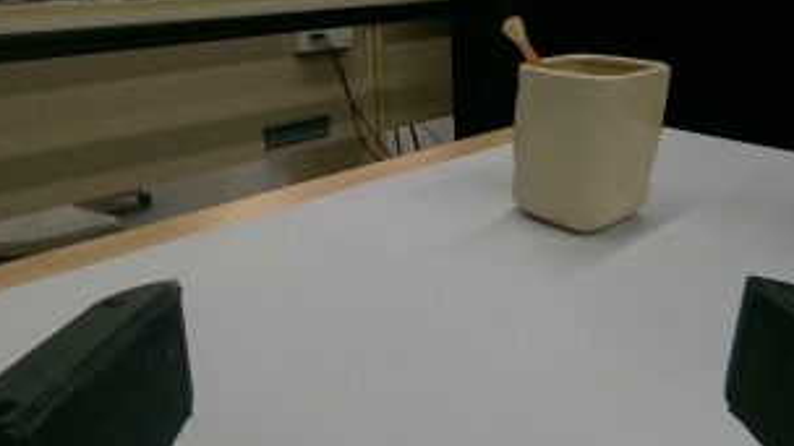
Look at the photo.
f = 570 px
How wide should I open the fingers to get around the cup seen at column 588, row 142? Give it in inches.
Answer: Close to 3.8in.
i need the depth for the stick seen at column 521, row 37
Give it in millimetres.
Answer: Maybe 372mm.
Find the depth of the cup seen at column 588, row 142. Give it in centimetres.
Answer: The cup seen at column 588, row 142 sits about 36.1cm away.
